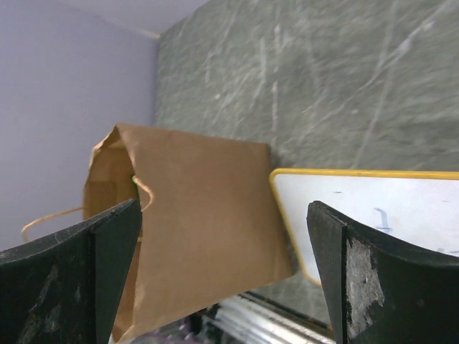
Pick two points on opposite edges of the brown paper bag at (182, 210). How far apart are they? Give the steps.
Actual span ≈ 24.5 cm
Endpoints: (163, 129), (206, 306)
Span in pixels = √((206 − 163)² + (306 − 129)²) = 182 px
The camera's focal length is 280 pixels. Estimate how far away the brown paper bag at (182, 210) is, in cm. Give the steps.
Distance from the camera = focal length × actual span / span in pixels = 280 × 24.5 / 182 = 37.7 cm
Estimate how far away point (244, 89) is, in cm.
62.7
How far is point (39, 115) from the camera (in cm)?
74.6
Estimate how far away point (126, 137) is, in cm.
34.0
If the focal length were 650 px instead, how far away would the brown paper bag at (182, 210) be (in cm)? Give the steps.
Distance from the camera = focal length × actual span / span in pixels = 650 × 24.5 / 182 = 87.5 cm
